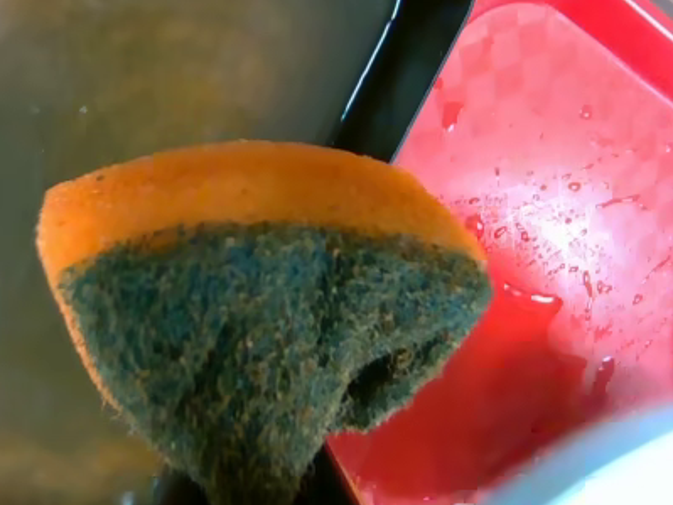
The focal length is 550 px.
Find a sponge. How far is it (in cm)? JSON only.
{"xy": [267, 276], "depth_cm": 6.2}
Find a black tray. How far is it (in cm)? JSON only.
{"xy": [105, 48], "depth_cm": 16.7}
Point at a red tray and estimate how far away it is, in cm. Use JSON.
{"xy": [608, 156], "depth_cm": 23.1}
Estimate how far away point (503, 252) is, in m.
0.23
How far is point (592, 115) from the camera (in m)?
0.22
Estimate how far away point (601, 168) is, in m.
0.23
